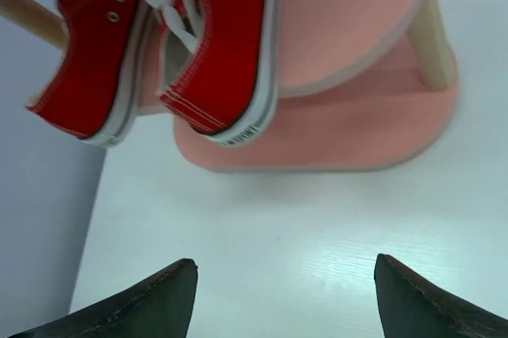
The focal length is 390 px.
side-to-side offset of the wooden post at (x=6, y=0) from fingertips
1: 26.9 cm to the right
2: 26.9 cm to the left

2

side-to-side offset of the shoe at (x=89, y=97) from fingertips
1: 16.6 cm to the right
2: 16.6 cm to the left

2

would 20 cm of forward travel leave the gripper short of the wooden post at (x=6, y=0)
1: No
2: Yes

2

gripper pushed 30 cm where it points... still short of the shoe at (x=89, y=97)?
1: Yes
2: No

2

